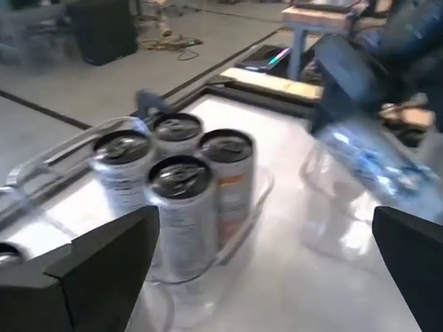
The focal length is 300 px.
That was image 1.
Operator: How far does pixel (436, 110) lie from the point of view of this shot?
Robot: approximately 23.7 cm
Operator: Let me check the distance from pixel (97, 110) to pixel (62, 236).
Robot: approximately 244.7 cm
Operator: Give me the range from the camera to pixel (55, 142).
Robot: approximately 222.5 cm
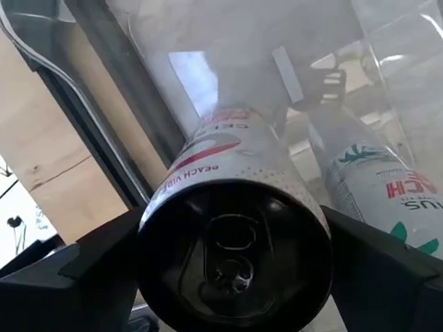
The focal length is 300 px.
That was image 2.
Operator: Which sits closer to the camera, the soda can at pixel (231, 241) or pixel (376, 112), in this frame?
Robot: the soda can at pixel (231, 241)
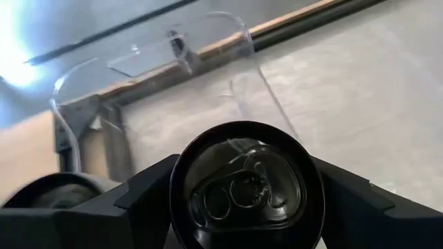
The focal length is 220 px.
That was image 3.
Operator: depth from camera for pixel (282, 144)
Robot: approximately 9.0 cm
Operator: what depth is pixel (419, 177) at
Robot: approximately 21.9 cm
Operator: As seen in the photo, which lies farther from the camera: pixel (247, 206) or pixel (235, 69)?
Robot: pixel (235, 69)
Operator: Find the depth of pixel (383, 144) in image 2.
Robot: approximately 22.9 cm
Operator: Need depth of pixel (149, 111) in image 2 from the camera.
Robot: approximately 24.3 cm
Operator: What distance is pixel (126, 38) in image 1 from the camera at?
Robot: approximately 368.3 cm
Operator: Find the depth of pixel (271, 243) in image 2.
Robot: approximately 8.2 cm
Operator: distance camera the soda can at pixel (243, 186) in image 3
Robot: approximately 8.4 cm
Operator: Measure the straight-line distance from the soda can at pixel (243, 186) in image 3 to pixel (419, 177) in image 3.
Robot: approximately 23.2 cm
